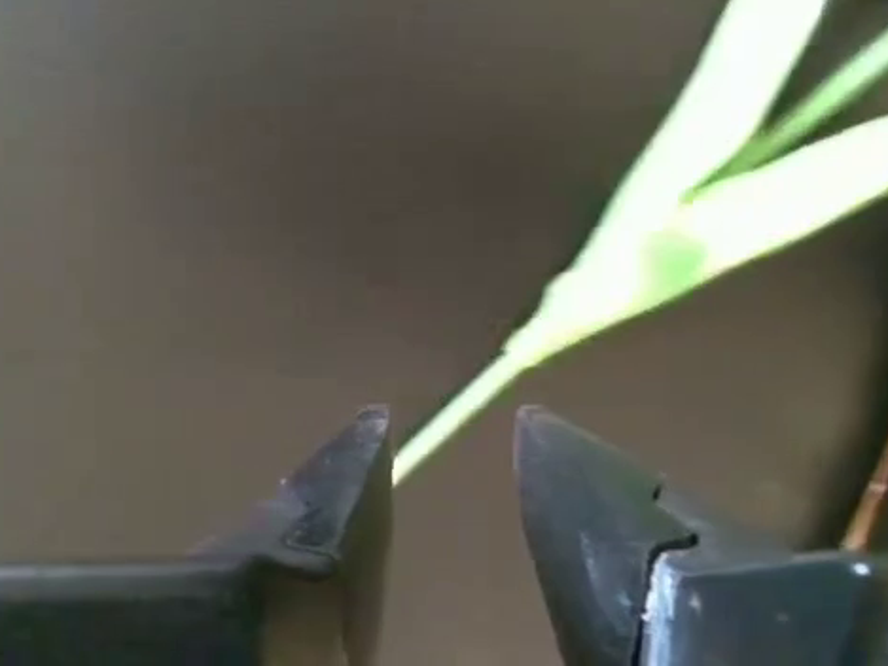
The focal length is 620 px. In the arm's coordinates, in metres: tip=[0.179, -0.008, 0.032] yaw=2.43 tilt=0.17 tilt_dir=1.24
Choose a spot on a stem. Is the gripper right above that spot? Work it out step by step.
Stem: pixel (504, 369)
Going straight down, the gripper lands at: (442, 316)
Offset right in the image ~ 0.016 m
Offset up in the image ~ -0.015 m
Image right, in the arm's axes = (cos(yaw), sin(yaw)) = (cos(2.43), sin(2.43)) = (-0.757, 0.653)
Image up, in the arm's axes = (-sin(yaw), cos(yaw)) = (-0.653, -0.757)
Move = offset right * image right + offset up * image up = 0.016 * (-0.757, 0.653) + (-0.015) * (-0.653, -0.757) = (-0.002, 0.022) m
New position = tip + move = (0.179, -0.008) + (-0.002, 0.022) = (0.177, 0.014) m
Length of the move = sqrt((-0.002)**2 + 0.022**2) = 0.022 m
Lined up (within 0.02 m)? 0.022 >= 0.02, so no
